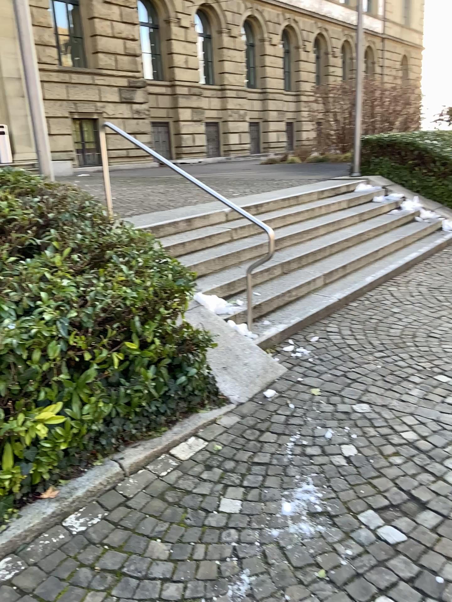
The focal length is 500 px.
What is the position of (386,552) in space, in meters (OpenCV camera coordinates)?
(0.65, 1.04, 2.00)

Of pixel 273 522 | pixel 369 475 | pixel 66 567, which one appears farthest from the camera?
pixel 369 475

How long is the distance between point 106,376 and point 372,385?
1815 mm

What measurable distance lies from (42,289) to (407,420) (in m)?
2.19

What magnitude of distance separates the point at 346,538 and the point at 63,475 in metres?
1.35

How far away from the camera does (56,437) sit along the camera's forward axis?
7.66 feet

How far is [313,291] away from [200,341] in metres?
2.19

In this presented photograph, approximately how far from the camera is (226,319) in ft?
13.0

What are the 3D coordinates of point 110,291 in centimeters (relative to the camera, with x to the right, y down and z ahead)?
(-61, -1, 265)

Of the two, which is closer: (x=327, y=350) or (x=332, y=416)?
(x=332, y=416)

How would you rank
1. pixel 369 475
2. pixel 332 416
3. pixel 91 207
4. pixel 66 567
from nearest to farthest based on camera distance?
pixel 66 567 → pixel 369 475 → pixel 332 416 → pixel 91 207

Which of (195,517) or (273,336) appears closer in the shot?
(195,517)

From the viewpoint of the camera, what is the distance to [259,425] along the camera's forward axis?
2.98 metres

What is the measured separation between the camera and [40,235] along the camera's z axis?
305 centimetres

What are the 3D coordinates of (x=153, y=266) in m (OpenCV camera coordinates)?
(-0.44, -0.18, 3.06)

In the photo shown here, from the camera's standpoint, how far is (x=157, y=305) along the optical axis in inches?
115

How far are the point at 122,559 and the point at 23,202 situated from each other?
2.24 metres

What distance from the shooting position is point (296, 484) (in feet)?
8.00

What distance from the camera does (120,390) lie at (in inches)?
103

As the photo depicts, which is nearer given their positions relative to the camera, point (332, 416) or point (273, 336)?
point (332, 416)

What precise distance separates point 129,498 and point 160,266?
1.37 m

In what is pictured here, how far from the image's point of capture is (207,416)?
10.1ft

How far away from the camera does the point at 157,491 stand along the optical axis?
2.43 m
